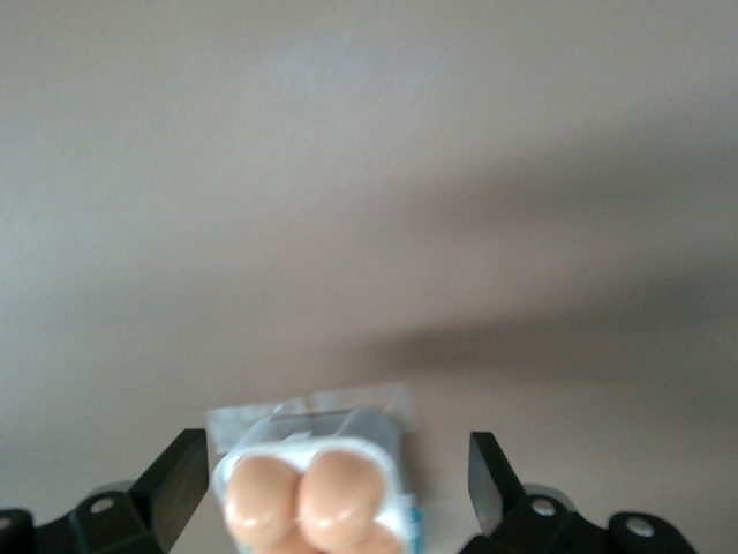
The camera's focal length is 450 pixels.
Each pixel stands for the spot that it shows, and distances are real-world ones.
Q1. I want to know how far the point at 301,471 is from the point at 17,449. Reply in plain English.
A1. The segment joining the point at 301,471 and the point at 17,449 has a length of 23.9 centimeters.

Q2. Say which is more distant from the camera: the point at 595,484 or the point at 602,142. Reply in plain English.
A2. For the point at 595,484 versus the point at 602,142, the deeper object is the point at 595,484.

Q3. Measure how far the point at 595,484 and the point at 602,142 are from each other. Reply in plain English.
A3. The estimated distance from the point at 602,142 to the point at 595,484 is 17.6 centimeters.

